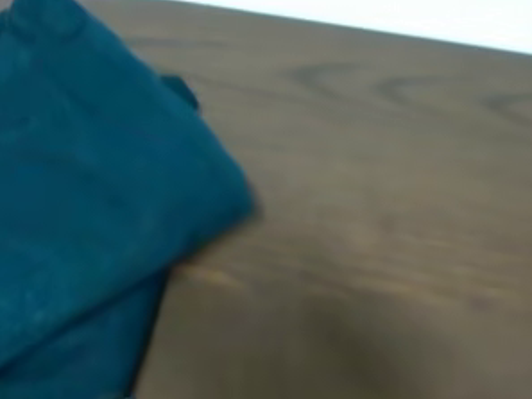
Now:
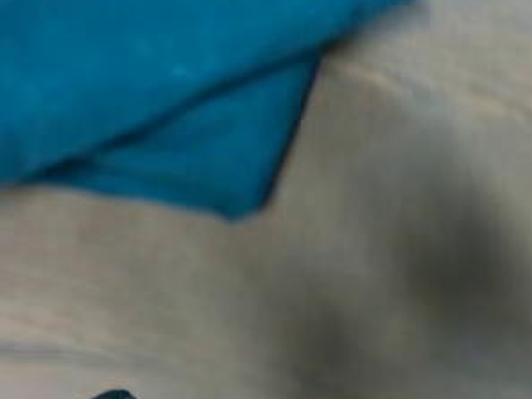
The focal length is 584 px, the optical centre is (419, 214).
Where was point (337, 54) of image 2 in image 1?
[183, 262]
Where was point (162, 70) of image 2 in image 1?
[23, 317]
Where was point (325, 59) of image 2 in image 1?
[173, 268]
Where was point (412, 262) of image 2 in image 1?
out of view
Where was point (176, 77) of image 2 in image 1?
[36, 321]
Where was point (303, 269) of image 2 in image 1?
out of view
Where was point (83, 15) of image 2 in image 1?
out of view
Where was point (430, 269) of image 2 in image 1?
out of view
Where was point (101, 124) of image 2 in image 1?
out of view
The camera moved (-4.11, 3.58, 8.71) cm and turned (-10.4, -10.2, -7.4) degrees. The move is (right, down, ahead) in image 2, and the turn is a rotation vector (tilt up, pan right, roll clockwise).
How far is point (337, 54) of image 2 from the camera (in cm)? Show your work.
Match in image 1: (183, 262)
Lens distortion: small
Without the rotation = (183, 262) rotated by (10.4, 10.2, 7.4) degrees = (299, 133)
Disparity in y = 133 - 54 = 79 px
Pixels from centre = 133 - 214 = -81 px
Depth = (focal length * move down - pixels from centre * move ahead) / disparity = (584 * 3.58 - (-81) * 8.71) / 79 = (2090.72 - (-705.51)) / 79 = 2796.23 / 79 = 35.4 cm
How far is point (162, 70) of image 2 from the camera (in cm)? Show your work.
Match in image 1: (23, 317)
Lens distortion: small
Without the rotation = (23, 317) rotated by (10.4, 10.2, 7.4) degrees = (160, 165)
Disparity in y = 165 - 70 = 95 px
Pixels from centre = 165 - 214 = -49 px
Depth = (focal length * move down - pixels from centre * move ahead) / disparity = (584 * 3.58 - (-49) * 8.71) / 95 = (2090.72 - (-426.79)) / 95 = 2517.51 / 95 = 26.5 cm
